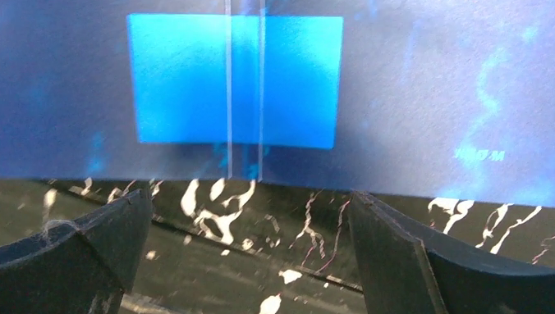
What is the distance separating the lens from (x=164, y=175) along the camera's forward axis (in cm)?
22.0

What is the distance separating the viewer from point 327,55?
192 mm

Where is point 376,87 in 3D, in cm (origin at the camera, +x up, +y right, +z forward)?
(3.8, 5.4, 19.6)

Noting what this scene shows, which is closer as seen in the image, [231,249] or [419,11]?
[419,11]

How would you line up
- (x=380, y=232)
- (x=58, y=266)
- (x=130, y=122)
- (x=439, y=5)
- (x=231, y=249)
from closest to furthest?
(x=58, y=266), (x=380, y=232), (x=439, y=5), (x=130, y=122), (x=231, y=249)

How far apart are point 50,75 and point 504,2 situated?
25.1 centimetres

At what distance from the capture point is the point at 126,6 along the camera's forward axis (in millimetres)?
190

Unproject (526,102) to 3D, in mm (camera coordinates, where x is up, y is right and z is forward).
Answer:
(29, 134, 194)

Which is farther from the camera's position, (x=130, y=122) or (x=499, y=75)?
(x=130, y=122)

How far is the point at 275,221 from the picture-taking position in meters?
0.227

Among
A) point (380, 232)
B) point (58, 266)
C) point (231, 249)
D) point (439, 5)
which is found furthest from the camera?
point (231, 249)

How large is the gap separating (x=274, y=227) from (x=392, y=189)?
7.6 cm

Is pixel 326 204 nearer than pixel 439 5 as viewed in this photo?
No

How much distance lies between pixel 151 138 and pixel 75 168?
0.189 ft

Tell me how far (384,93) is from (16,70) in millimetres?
215

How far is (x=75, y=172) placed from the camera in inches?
8.81

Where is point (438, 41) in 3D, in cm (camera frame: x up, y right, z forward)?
(6.0, 8.4, 18.7)

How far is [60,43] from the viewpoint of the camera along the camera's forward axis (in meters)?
0.199

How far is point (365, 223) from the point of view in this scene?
0.416ft

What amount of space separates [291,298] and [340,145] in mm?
115

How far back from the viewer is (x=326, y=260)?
23.3 centimetres

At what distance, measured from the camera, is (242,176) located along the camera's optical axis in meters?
0.217

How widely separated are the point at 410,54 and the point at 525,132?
0.256 feet
